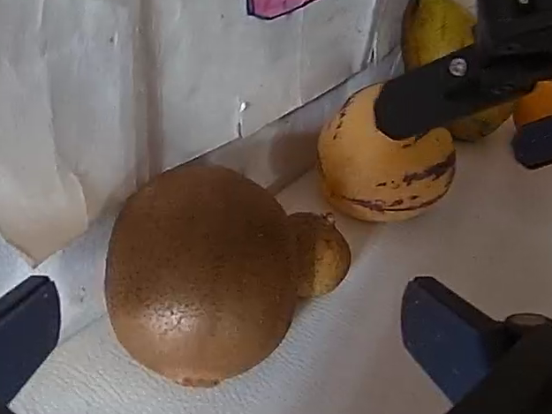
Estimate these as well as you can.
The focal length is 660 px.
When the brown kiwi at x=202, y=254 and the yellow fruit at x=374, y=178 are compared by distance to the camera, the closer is the brown kiwi.
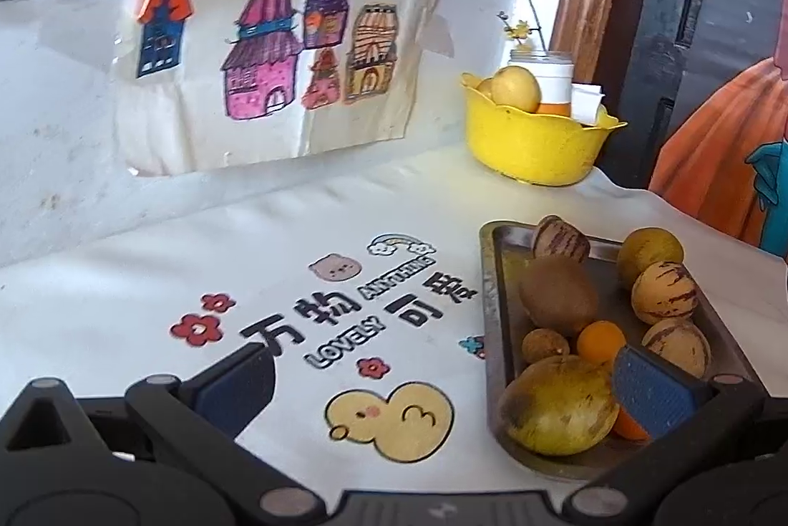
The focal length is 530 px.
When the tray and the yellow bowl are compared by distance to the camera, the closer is the tray.
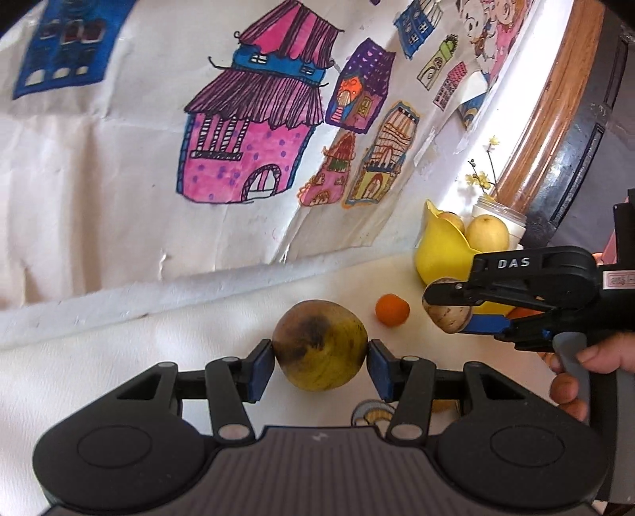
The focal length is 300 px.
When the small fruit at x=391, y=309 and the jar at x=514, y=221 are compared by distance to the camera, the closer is the small fruit.
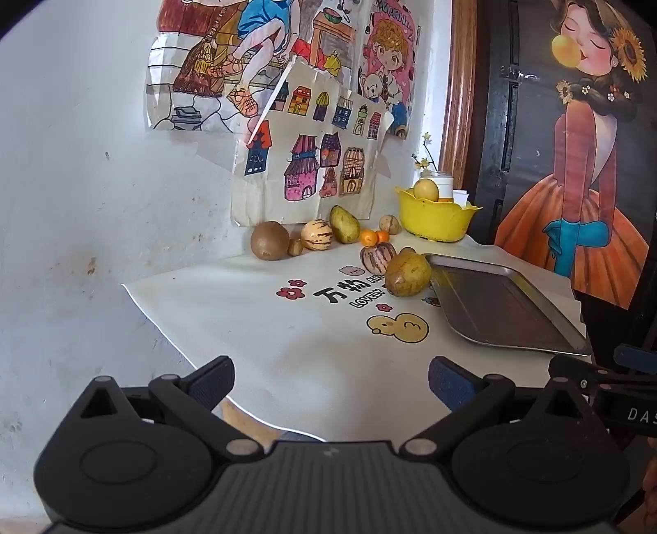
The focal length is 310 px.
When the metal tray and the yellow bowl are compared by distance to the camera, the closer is the metal tray.
